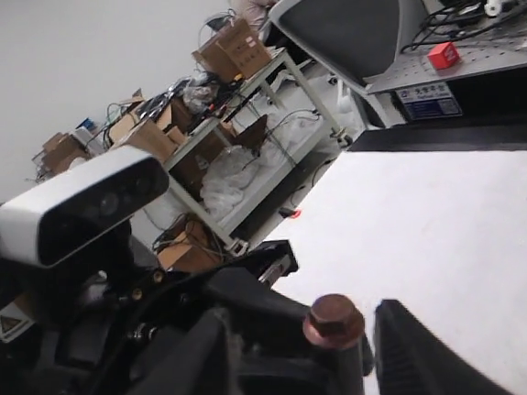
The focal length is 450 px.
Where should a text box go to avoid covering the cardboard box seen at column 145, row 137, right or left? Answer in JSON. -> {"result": "right"}
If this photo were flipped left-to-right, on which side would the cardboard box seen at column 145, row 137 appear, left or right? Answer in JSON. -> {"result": "right"}
